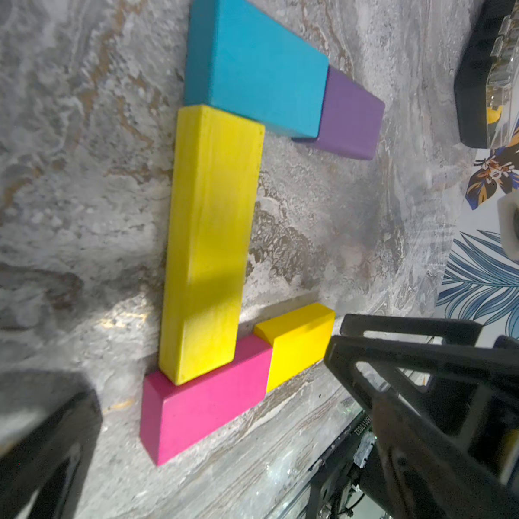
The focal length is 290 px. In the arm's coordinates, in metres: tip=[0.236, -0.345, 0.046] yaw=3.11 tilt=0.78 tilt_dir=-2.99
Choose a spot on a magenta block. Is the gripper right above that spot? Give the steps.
Magenta block: pixel (208, 399)
Spot straight below the gripper: (198, 376)
Error right in the picture ≈ 0.004 m
Error up in the picture ≈ -0.013 m
Picture right, in the arm's axes = (cos(yaw), sin(yaw)) = (cos(3.11), sin(3.11)) = (-1.000, 0.032)
Picture up, in the arm's axes = (-sin(yaw), cos(yaw)) = (-0.032, -1.000)
Move = error right · picture right + error up · picture up = 0.004 · (-1.000, 0.032) + (-0.013) · (-0.032, -1.000) = (-0.004, 0.013) m
New position = tip + move = (0.236, -0.345) + (-0.004, 0.013) = (0.232, -0.332) m
Length of the move = √((-0.004)² + 0.013²) = 0.014 m
Lined up (within 0.02 m)? 0.014 < 0.02, so yes
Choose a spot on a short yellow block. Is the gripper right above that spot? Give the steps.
Short yellow block: pixel (299, 346)
Spot straight below the gripper: (198, 376)
Error right in the picture ≈ 0.067 m
Error up in the picture ≈ -0.022 m, after correcting for the viewing angle (in raw pixels, the point is above the landing spot)
Picture right, in the arm's axes = (cos(yaw), sin(yaw)) = (cos(3.11), sin(3.11)) = (-1.000, 0.032)
Picture up, in the arm's axes = (-sin(yaw), cos(yaw)) = (-0.032, -1.000)
Move = error right · picture right + error up · picture up = 0.067 · (-1.000, 0.032) + (-0.022) · (-0.032, -1.000) = (-0.066, 0.024) m
New position = tip + move = (0.236, -0.345) + (-0.066, 0.024) = (0.170, -0.321) m
Length of the move = √((-0.066)² + 0.024²) = 0.070 m
Lined up (within 0.02 m)? 0.070 ≥ 0.02, so no
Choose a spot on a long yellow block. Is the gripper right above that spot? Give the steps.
Long yellow block: pixel (208, 243)
Spot straight below the gripper: (198, 376)
Error right in the picture ≈ 0.007 m
Error up in the picture ≈ 0.048 m
Picture right, in the arm's axes = (cos(yaw), sin(yaw)) = (cos(3.11), sin(3.11)) = (-1.000, 0.032)
Picture up, in the arm's axes = (-sin(yaw), cos(yaw)) = (-0.032, -1.000)
Move = error right · picture right + error up · picture up = 0.007 · (-1.000, 0.032) + 0.048 · (-0.032, -1.000) = (-0.009, -0.048) m
New position = tip + move = (0.236, -0.345) + (-0.009, -0.048) = (0.227, -0.393) m
Length of the move = √((-0.009)² + (-0.048)²) = 0.049 m
Lined up (within 0.02 m)? 0.049 ≥ 0.02, so no
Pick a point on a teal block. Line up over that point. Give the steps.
Teal block: pixel (253, 62)
Spot straight below the gripper: (198, 376)
Error right in the picture ≈ 0.027 m
Error up in the picture ≈ 0.100 m
Picture right, in the arm's axes = (cos(yaw), sin(yaw)) = (cos(3.11), sin(3.11)) = (-1.000, 0.032)
Picture up, in the arm's axes = (-sin(yaw), cos(yaw)) = (-0.032, -1.000)
Move = error right · picture right + error up · picture up = 0.027 · (-1.000, 0.032) + 0.100 · (-0.032, -1.000) = (-0.030, -0.099) m
New position = tip + move = (0.236, -0.345) + (-0.030, -0.099) = (0.206, -0.444) m
Length of the move = √((-0.030)² + (-0.099)²) = 0.103 m
Lined up already (within 0.02 m)? 0.103 ≥ 0.02, so no
